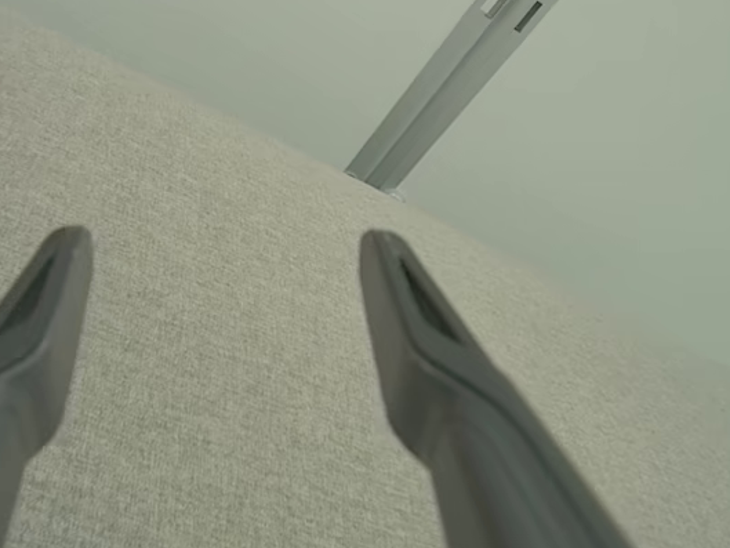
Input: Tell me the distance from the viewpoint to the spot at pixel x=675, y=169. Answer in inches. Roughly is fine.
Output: Maybe 35in.
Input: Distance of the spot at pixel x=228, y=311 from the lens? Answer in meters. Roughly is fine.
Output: Estimated at 0.28m.
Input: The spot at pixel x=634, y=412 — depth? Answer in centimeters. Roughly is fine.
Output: It's roughly 46cm from the lens.
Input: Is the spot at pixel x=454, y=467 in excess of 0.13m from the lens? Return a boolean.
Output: False
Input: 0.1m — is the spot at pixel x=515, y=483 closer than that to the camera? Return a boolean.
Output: True
